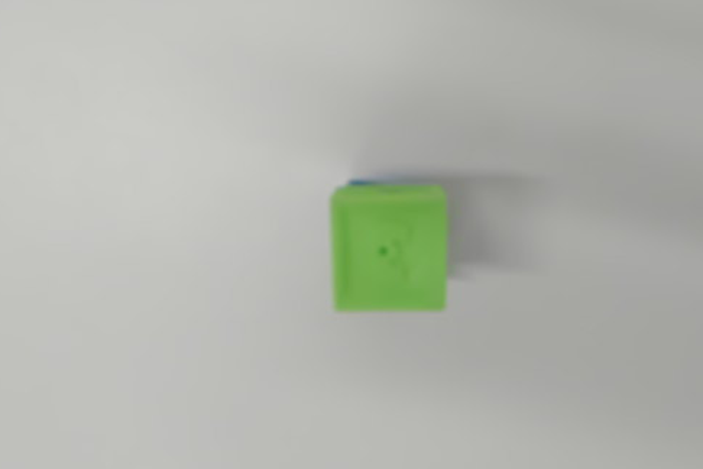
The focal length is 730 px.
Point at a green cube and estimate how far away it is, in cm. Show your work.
Position in the image: (389, 226)
Edge pixels: (333, 247), (446, 247)
Span in the image = 446 - 333 = 113 px
Actual span: about 5.3 cm
Distance = focal length * actual span / span in the image = 730 * 5.3 / 113 = 34.2 cm
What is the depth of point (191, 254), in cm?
45.2
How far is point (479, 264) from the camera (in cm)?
45.0
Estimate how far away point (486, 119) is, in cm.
42.6
